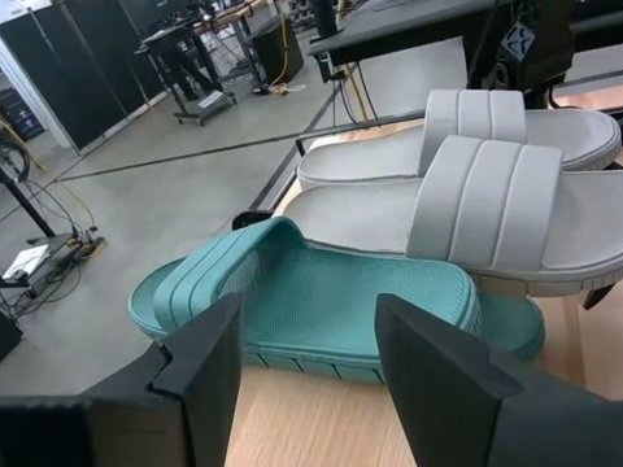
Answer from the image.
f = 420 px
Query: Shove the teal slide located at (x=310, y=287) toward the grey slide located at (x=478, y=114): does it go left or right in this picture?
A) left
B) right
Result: B
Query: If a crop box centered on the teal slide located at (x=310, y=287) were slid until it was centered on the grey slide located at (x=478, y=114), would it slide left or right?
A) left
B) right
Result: B
